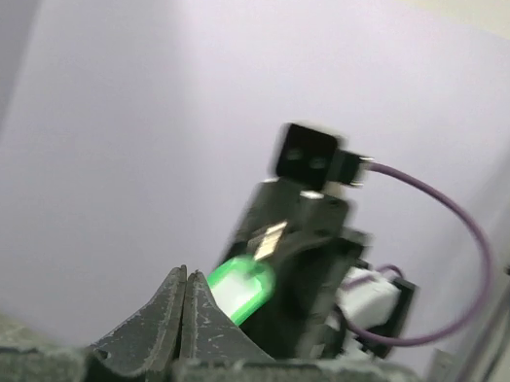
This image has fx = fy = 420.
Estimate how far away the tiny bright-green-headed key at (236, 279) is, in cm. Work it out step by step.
True size: about 2.1 cm
Endpoints: (223, 264), (261, 306)
Apparent size = sqrt((261 - 223)^2 + (306 - 264)^2) = 57 px
Distance from the camera = focal length * true size / apparent size = 420 * 2.1 / 57 = 15.5 cm
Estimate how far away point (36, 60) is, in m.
0.884
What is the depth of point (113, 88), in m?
0.847
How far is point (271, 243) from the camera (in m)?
0.177
